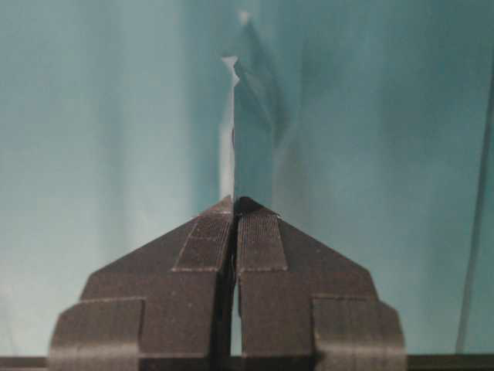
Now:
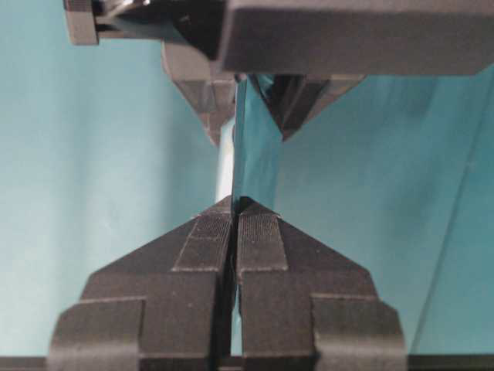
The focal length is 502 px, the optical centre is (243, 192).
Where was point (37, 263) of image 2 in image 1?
[65, 284]
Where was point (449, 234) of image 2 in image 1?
[471, 231]
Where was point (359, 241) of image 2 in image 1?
[375, 243]
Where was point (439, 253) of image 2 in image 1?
[463, 252]
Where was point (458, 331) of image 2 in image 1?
out of view
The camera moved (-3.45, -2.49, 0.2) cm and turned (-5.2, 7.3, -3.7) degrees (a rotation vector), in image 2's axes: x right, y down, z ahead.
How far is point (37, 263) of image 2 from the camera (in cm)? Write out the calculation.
Match in image 1: (65, 284)
Lens distortion: small
With the camera's turn undone = (65, 284) rotated by (5.2, -7.3, 3.7) degrees = (-13, 227)
Parallax in x = -13 - 37 = -50 px
Pixels from centre = -13 - 243 = -256 px
Depth = (focal length × move right - pixels from centre × move ahead) / parallax = (502 × (-3.45) - (-256) × 0.2) / (-50) = (-1731.9 - (-51.2)) / (-50) = -1680.7 / (-50) = 33.6 cm
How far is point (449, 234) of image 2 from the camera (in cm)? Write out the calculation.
Match in image 1: (471, 231)
Lens distortion: small
With the camera's turn undone = (471, 231) rotated by (5.2, -7.3, 3.7) degrees = (396, 196)
Parallax in x = 396 - 449 = -53 px
Pixels from centre = 396 - 243 = 153 px
Depth = (focal length × move right - pixels from centre × move ahead) / parallax = (502 × (-3.45) - 153 × 0.2) / (-53) = (-1731.9 - 30.6) / (-53) = -1762.5 / (-53) = 33.3 cm
